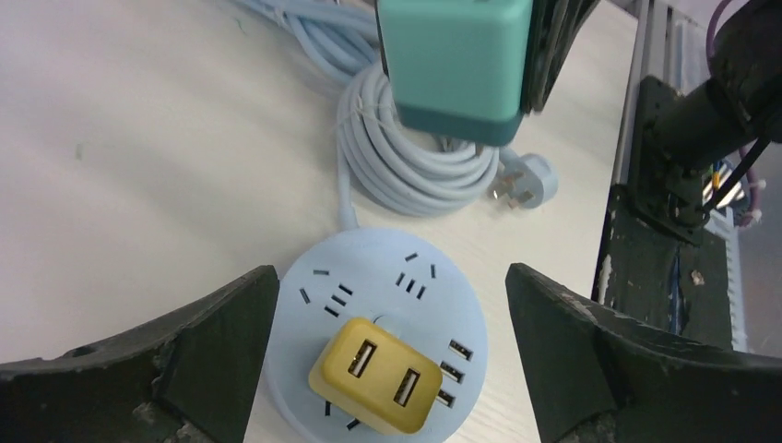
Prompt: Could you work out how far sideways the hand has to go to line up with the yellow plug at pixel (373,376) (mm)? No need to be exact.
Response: 6 mm to the left.

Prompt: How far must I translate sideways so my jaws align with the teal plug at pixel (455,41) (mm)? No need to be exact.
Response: 17 mm to the right.

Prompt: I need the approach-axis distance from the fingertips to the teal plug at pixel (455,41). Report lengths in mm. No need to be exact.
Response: ~21 mm.

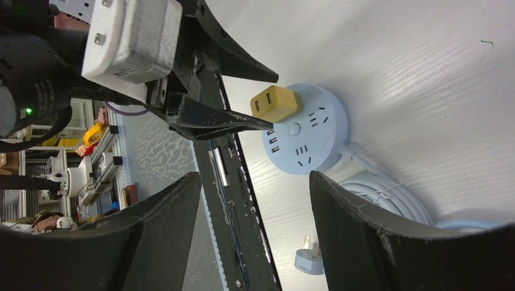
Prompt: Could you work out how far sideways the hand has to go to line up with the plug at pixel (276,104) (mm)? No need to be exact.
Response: 22 mm to the right.

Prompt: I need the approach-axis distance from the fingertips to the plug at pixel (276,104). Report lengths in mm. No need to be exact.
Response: ~124 mm.

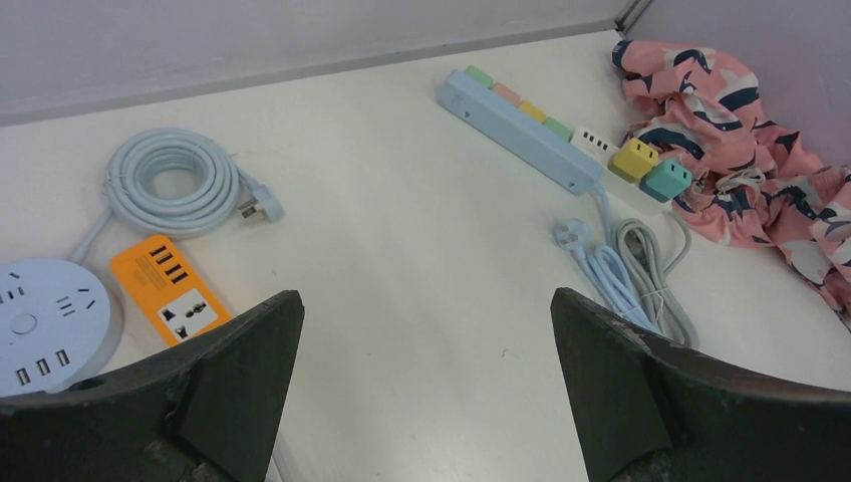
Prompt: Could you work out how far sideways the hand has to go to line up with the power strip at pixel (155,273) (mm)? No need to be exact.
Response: 228 mm to the left.

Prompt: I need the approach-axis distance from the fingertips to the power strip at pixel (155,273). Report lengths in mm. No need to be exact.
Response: ~128 mm.

